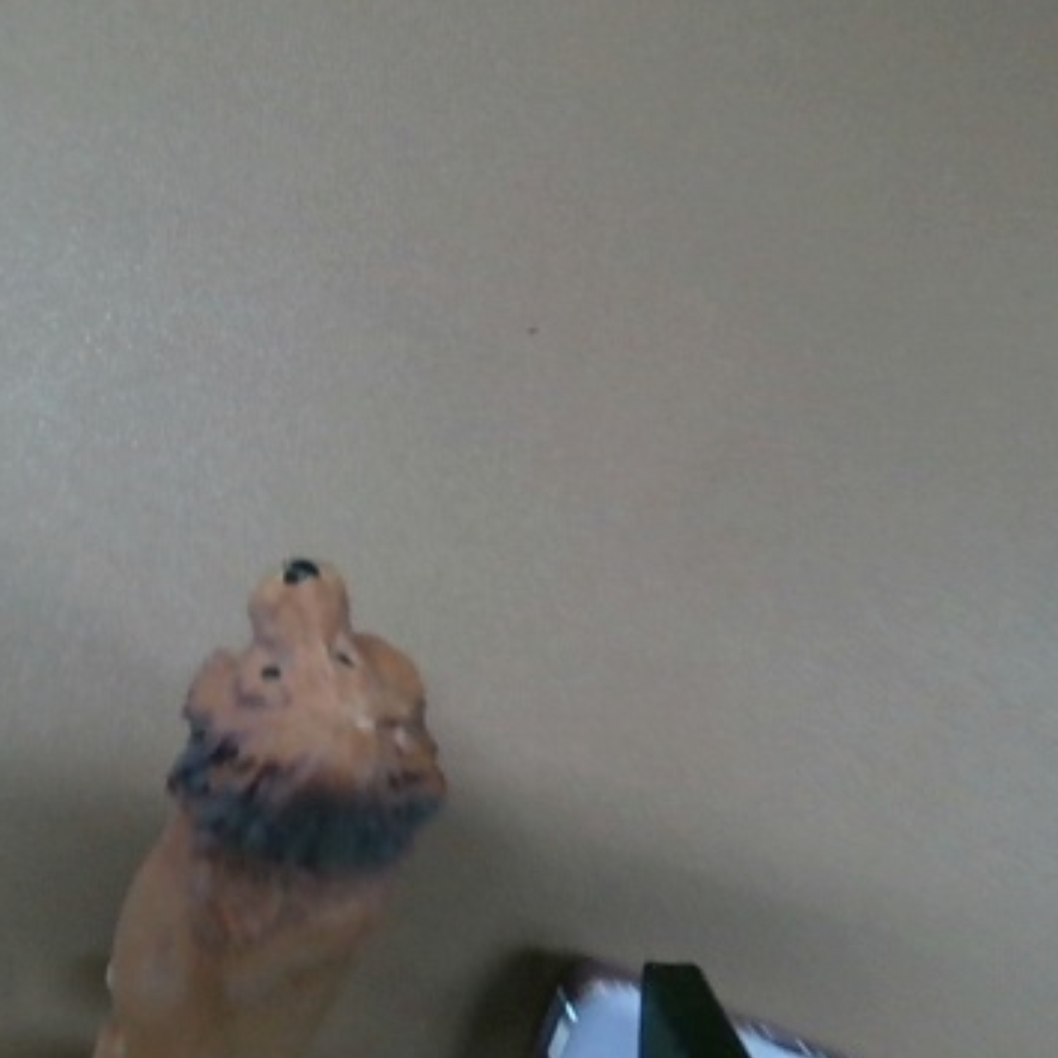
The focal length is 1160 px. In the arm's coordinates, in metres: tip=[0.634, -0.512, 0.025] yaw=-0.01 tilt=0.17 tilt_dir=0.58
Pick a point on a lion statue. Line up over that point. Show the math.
Lion statue: at (263, 868)
Where the gripper would land: (303, 989)
Offset right in the image ≈ -0.006 m
Offset up in the image ≈ 0.025 m
Image right, in the arm's axes = (cos(yaw), sin(yaw)) = (cos(-0.01), sin(-0.01)) = (1.000, -0.010)
Image up, in the arm's axes = (-sin(yaw), cos(yaw)) = (0.010, 1.000)
Move = offset right * image right + offset up * image up = -0.006 * (1.000, -0.010) + 0.025 * (0.010, 1.000) = (-0.006, 0.025) m
New position = tip + move = (0.634, -0.512) + (-0.006, 0.025) = (0.628, -0.487) m
Distance to move = sqrt((-0.006)^2 + 0.025^2) = 0.026 m
Lined up to begin with (within 0.02 m)? 0.026 >= 0.02, so no
